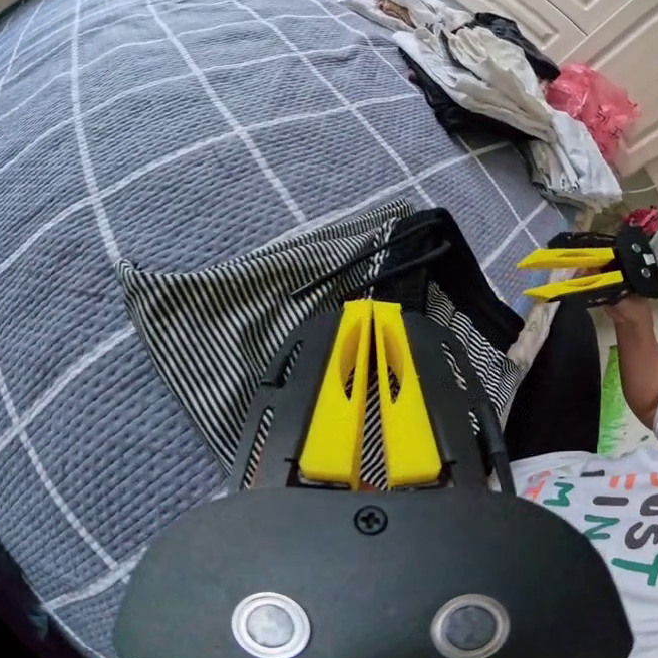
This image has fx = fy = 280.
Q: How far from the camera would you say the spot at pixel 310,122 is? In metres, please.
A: Around 0.332 metres
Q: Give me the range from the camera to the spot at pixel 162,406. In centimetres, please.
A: Around 21.7 centimetres
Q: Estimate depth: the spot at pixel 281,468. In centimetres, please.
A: Around 6.7 centimetres
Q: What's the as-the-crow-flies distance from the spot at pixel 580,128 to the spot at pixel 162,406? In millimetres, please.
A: Around 1009 millimetres
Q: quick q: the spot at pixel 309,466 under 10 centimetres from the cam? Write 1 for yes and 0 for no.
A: 1
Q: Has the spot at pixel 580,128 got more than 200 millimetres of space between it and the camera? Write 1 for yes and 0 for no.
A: 1
